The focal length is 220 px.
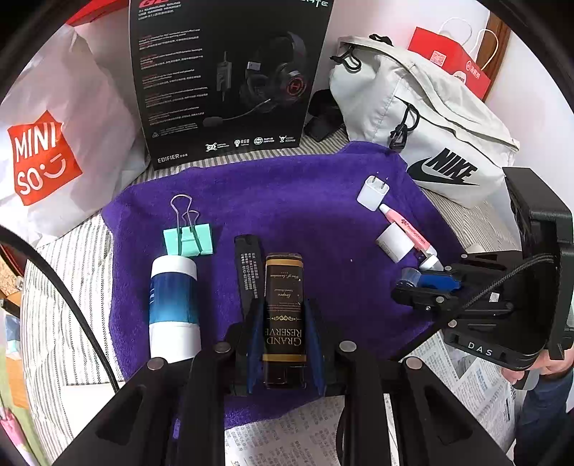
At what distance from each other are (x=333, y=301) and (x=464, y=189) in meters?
0.307

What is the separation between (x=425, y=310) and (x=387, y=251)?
0.232 ft

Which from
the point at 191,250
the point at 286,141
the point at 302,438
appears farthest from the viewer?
the point at 286,141

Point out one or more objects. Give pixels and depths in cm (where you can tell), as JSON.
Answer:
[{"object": "Miniso bag", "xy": [46, 136]}, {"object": "blue-white bottle", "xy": [174, 304], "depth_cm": 12.4}, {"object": "mint binder clip", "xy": [188, 240], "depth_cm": 17.2}, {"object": "purple towel", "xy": [305, 200], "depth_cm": 23.3}, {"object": "black bar", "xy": [247, 272], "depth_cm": 16.7}, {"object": "grey Nike bag", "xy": [430, 136], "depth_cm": 21.4}]

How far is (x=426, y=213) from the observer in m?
0.226

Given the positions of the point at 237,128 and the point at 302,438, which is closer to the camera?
the point at 302,438

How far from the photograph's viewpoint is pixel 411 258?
8.29 inches

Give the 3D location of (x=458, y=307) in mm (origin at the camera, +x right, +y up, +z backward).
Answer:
(129, -43, -120)

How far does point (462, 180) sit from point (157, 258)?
0.405 metres

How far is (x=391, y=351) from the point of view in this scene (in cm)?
15.6

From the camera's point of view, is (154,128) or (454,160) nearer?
(154,128)

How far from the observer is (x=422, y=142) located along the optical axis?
0.733ft

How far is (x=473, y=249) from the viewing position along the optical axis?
0.772ft

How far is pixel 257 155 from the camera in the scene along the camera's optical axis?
0.272 metres

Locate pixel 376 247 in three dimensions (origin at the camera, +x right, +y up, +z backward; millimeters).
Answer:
(95, 3, -212)

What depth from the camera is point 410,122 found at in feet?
0.684

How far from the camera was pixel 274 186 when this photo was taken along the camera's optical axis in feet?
0.747

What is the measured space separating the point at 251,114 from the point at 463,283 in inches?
11.43
